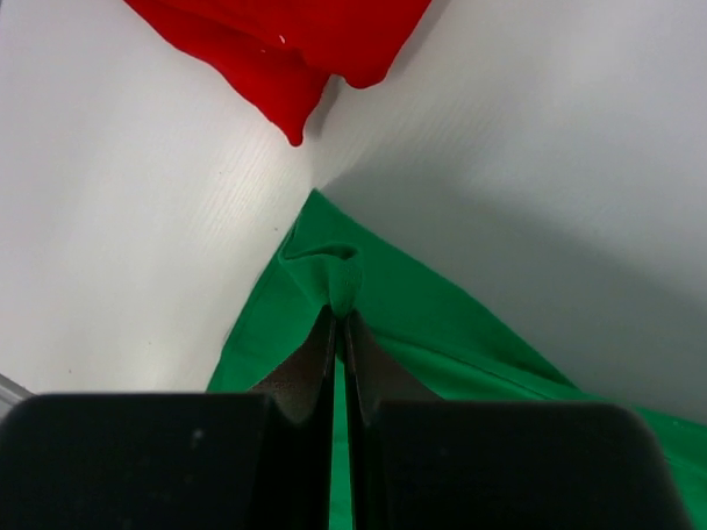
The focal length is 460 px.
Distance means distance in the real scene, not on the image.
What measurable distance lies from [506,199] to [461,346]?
99mm

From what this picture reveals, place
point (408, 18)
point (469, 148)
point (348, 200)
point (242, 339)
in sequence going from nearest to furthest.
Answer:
point (408, 18) < point (469, 148) < point (348, 200) < point (242, 339)

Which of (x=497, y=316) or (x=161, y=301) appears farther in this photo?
(x=161, y=301)

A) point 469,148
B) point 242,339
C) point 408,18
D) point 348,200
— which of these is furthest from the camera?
point 242,339

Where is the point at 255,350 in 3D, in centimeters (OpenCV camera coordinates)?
(-7.8, 6.8, 36.2)

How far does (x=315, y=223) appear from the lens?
0.30m

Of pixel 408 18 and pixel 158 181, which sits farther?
pixel 158 181

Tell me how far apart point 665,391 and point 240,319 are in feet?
1.03

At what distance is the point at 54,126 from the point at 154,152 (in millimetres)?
79

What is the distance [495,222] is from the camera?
0.30 meters

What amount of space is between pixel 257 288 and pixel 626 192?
25.4 centimetres

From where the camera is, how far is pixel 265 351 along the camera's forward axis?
0.36 metres

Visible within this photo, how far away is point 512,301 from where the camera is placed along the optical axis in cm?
31.5

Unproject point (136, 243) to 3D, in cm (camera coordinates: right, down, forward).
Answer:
(-16.8, -1.7, 34.9)

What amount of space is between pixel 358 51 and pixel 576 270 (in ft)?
0.64

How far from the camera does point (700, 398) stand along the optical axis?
1.045 ft

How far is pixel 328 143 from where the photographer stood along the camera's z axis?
29.6cm

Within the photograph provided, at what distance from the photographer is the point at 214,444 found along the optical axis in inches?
1.26

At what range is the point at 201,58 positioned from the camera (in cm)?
27.1

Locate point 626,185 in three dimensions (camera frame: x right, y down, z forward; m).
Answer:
(0.165, -0.048, 0.275)

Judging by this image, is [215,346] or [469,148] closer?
[469,148]

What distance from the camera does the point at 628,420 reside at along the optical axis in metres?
0.03

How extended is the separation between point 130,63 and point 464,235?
249 millimetres
